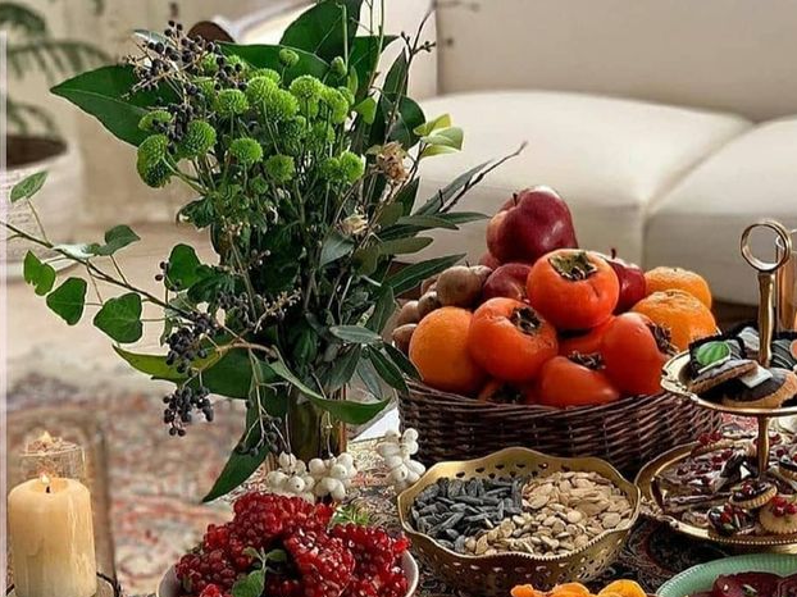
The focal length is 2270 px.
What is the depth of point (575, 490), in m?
1.898
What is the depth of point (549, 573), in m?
1.799
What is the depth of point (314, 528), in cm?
170.7
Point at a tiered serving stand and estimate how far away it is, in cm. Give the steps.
Location: (760, 417)
Edge pixels: (742, 547), (780, 224)
Span in the image = √((780 − 742)² + (547 − 224)²) = 325 px
True span ≈ 26.9 cm
Distance from the camera = focal length × true span ÷ span in the image = 2270 × 26.9 ÷ 325 = 187.9 cm
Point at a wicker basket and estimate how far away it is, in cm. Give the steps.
Location: (552, 428)
Edge pixels: (401, 423), (716, 428)
Span in the image = √((716 − 401)² + (428 − 423)²) = 315 px
True span ≈ 28.1 cm
Distance from the camera = focal length × true span ÷ span in the image = 2270 × 28.1 ÷ 315 = 202.5 cm
